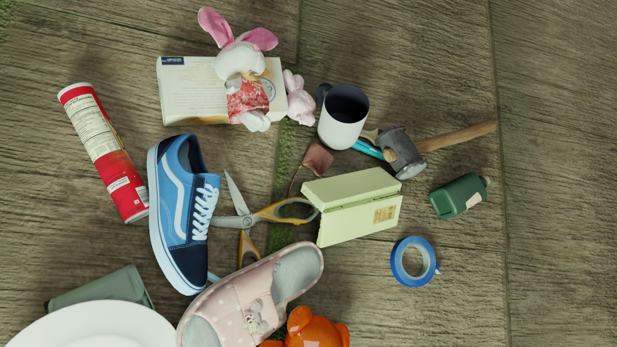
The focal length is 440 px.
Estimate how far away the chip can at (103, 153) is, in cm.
66.5
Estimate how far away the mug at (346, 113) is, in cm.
79.2
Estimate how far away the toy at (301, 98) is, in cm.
80.3
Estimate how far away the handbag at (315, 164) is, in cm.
78.8
